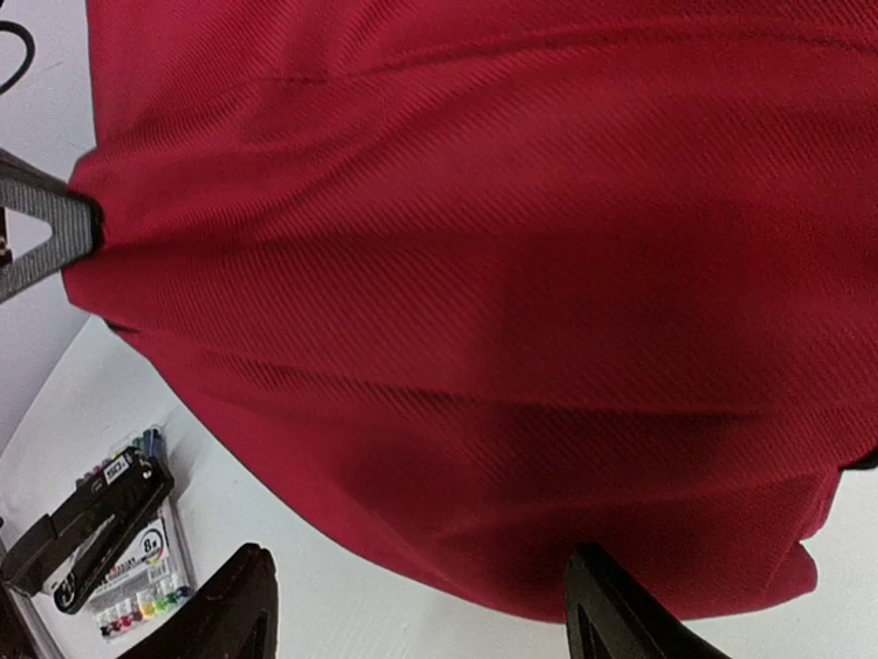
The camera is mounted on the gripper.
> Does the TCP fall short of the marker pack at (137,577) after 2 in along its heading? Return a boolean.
true
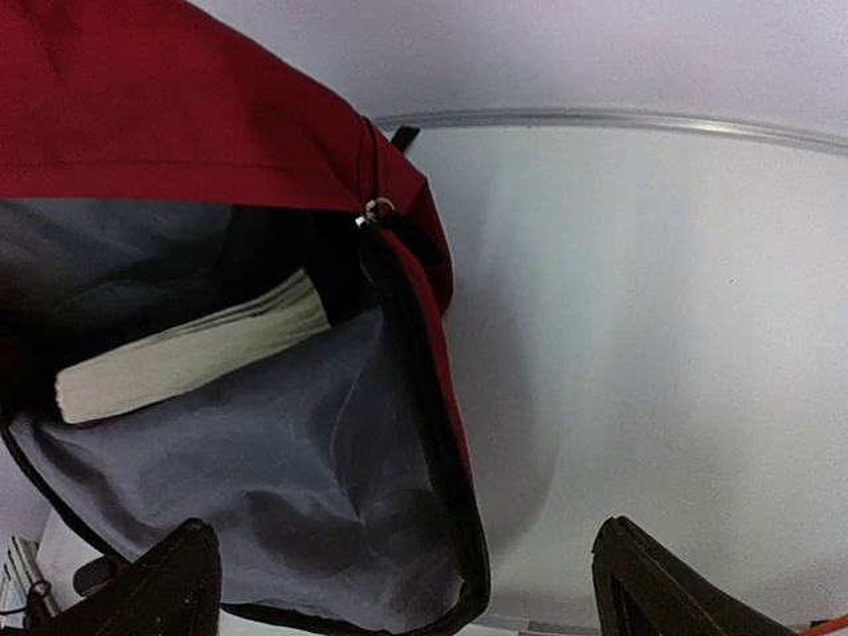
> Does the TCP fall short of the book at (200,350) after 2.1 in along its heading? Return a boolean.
true
